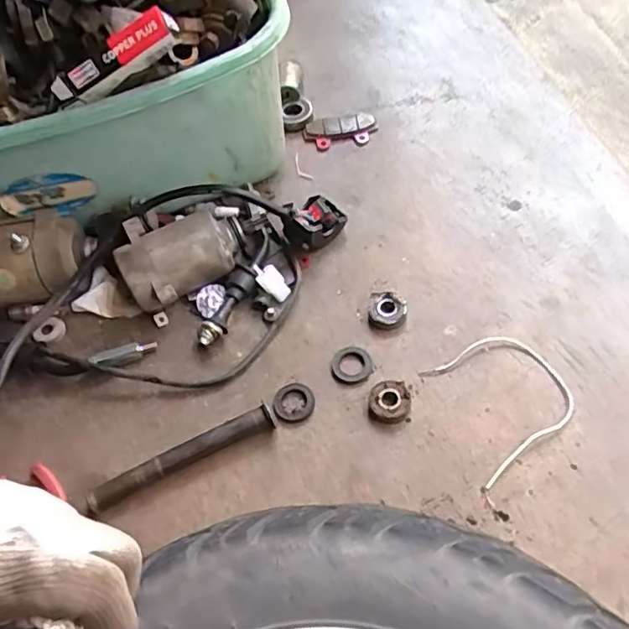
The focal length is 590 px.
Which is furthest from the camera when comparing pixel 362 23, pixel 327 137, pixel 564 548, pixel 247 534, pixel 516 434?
pixel 362 23

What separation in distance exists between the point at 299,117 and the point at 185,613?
485mm

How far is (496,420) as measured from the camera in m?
0.43

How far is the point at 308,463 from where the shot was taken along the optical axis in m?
0.43

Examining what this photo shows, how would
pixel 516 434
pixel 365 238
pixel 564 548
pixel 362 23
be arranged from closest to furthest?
pixel 564 548
pixel 516 434
pixel 365 238
pixel 362 23

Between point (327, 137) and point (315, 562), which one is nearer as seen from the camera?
point (315, 562)

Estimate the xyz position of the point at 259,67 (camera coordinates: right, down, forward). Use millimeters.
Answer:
(-43, -195, 464)

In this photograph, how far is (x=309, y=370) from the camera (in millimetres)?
471

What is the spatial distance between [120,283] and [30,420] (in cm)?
13.4

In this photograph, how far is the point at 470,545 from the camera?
0.29m

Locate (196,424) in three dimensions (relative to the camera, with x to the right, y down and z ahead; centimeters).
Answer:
(-9.2, 8.6, 45.8)

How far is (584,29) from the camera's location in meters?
0.69

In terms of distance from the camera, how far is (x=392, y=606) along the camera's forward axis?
0.27 meters

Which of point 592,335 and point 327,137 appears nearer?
point 592,335

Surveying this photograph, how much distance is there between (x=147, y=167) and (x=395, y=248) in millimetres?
227

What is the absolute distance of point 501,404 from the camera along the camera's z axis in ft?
1.43

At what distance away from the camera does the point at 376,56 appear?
684mm

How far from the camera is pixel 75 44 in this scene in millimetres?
430

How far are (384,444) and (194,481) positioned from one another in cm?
14.3

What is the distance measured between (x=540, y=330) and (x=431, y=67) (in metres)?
0.35

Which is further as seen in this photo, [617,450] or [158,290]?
[158,290]

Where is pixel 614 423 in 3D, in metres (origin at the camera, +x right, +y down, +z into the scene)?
(0.213, 0.078, 0.419)

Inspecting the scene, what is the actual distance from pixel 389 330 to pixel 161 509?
0.22 meters
